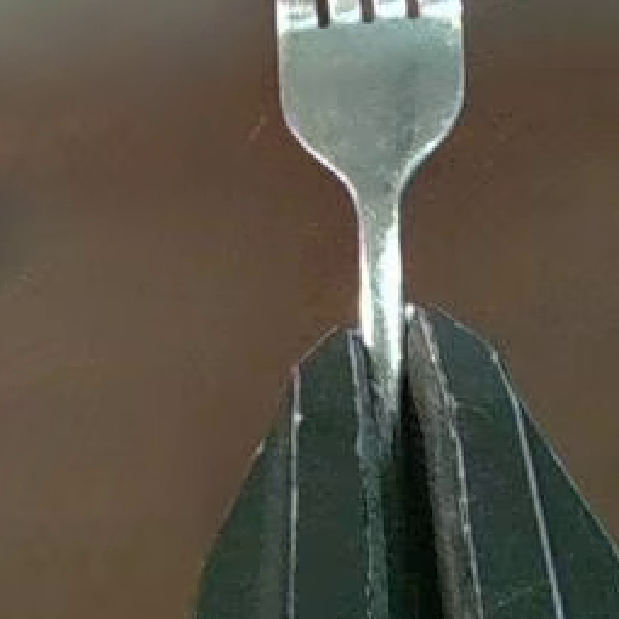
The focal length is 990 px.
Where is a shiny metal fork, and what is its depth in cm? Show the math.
Pixel: (372, 78)
Edge pixels: (282, 91), (462, 91)
Size in the image = 462 - 282 = 180 px
Real size ≈ 2.3 cm
Depth = focal length * real size / size in the image = 990 * 2.3 / 180 = 12.7 cm
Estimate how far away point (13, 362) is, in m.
0.306
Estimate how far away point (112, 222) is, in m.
0.357
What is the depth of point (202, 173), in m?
0.377
